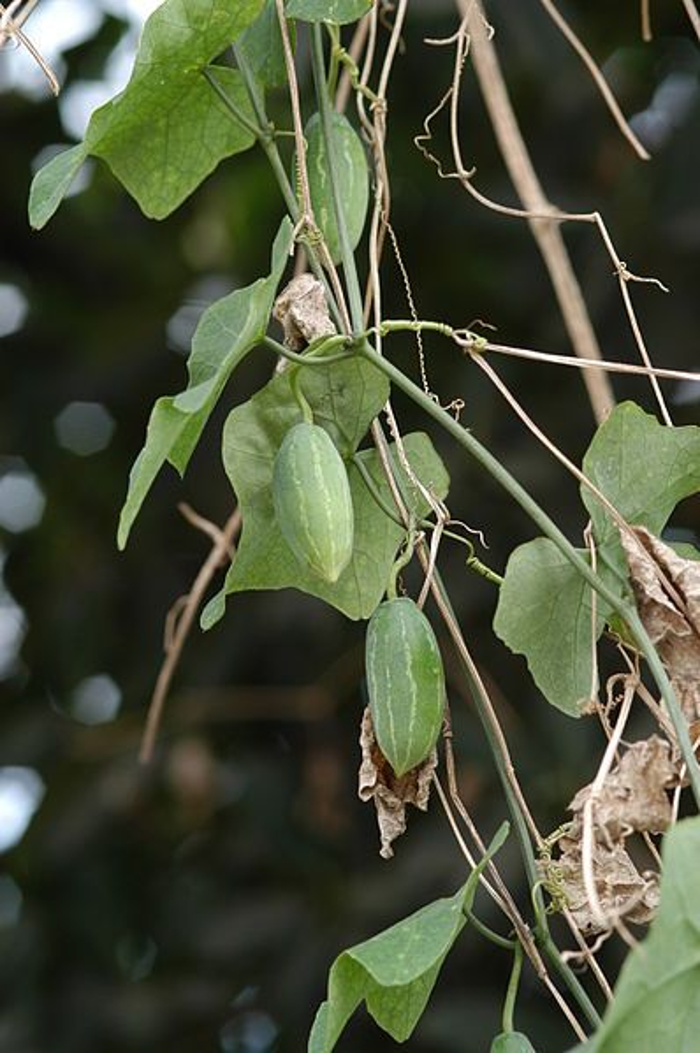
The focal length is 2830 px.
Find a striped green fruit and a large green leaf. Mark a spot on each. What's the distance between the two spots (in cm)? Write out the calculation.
Striped green fruit: at (405, 682), depth ≈ 78.3 cm
Large green leaf: at (206, 380), depth ≈ 77.0 cm
Offset across the image ≈ 9.9 cm
Depth offset = 78.3 - 77.0 = 1.3 cm
Distance = sqrt(offset across the image^2 + depth offset^2) = sqrt(9.9^2 + 1.3^2) = 10.0 cm
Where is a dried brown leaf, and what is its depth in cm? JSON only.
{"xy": [391, 786], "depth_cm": 80.4}
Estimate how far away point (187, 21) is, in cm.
82.7
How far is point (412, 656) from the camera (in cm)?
78.2
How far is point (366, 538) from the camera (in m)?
0.851
